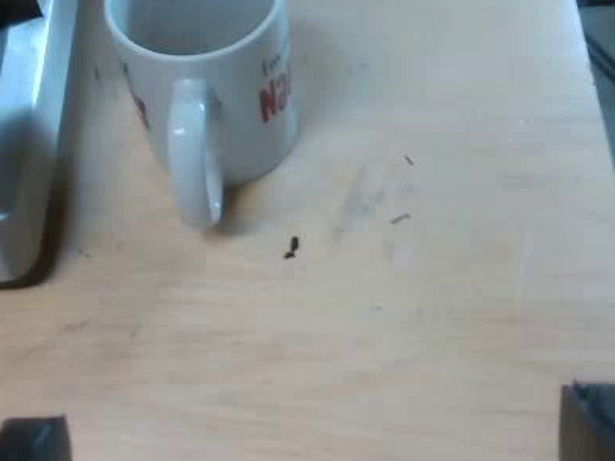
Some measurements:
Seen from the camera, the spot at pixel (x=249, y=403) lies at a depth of 0.427 m.
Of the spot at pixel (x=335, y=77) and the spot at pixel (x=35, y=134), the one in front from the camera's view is the spot at pixel (x=35, y=134).
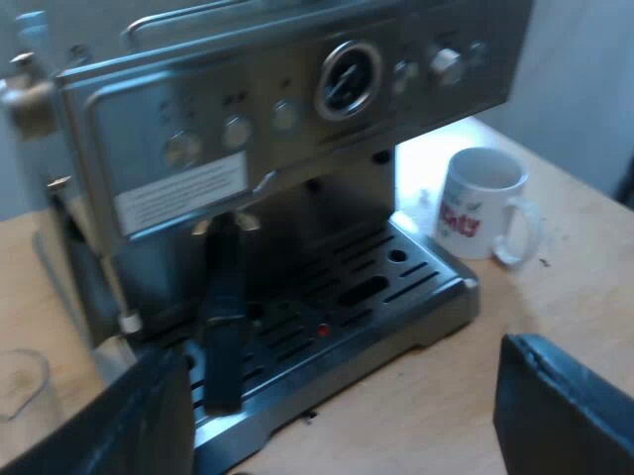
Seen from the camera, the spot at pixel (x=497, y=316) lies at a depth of 0.591 m.
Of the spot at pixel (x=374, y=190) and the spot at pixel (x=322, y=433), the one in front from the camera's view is the spot at pixel (x=322, y=433).
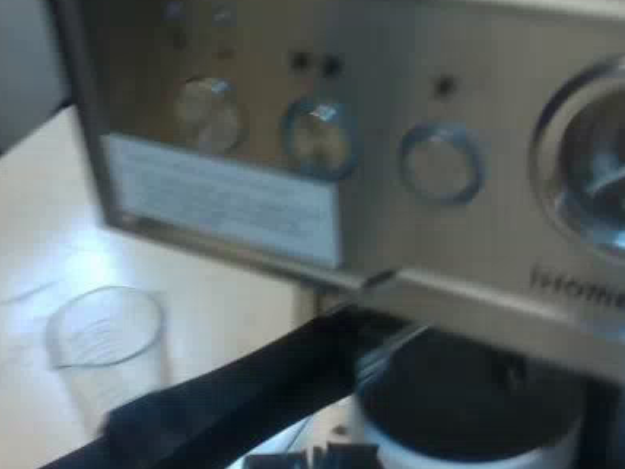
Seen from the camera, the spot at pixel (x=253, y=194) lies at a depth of 0.249 m.
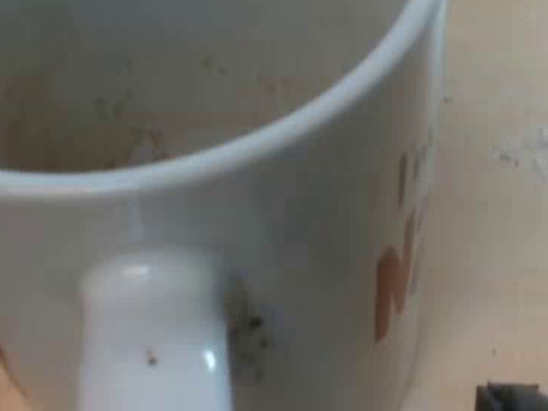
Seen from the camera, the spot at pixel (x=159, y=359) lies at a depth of 0.094 m.
